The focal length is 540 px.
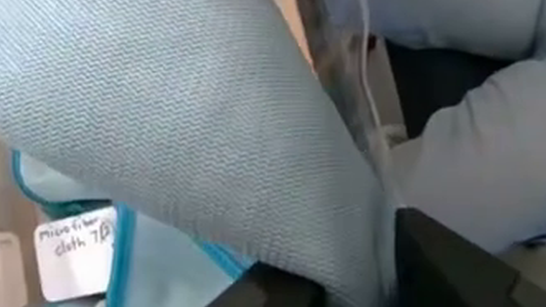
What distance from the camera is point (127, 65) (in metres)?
0.078

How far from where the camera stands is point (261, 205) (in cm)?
8.0

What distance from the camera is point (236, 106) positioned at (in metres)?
0.081

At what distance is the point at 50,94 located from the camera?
7.7cm

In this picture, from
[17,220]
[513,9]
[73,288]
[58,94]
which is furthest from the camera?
[513,9]

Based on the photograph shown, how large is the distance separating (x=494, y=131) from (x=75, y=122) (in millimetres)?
546

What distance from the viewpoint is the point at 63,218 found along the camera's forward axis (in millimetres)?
251

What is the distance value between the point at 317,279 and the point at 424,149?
1.679ft

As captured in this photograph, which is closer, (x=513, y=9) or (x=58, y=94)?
(x=58, y=94)

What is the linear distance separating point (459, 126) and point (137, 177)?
1.751ft

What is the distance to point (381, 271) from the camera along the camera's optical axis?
0.094m

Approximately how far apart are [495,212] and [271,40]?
51.4cm

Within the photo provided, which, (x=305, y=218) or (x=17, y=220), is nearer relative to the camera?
(x=305, y=218)

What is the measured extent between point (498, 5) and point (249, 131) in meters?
0.631

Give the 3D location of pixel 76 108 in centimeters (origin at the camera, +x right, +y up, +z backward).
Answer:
(-2.7, 0.6, -7.7)

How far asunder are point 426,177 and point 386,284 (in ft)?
1.550

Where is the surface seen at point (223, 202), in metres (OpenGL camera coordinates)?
(-0.007, -0.007, -0.080)

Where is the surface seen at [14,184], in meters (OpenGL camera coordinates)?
(-0.132, -0.015, -0.285)

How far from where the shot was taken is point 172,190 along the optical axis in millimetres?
81

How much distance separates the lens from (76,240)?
23.8 centimetres

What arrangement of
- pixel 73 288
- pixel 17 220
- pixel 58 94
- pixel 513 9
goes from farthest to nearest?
pixel 513 9 > pixel 17 220 > pixel 73 288 > pixel 58 94

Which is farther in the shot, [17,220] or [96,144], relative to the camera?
[17,220]

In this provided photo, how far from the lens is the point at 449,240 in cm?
8.7
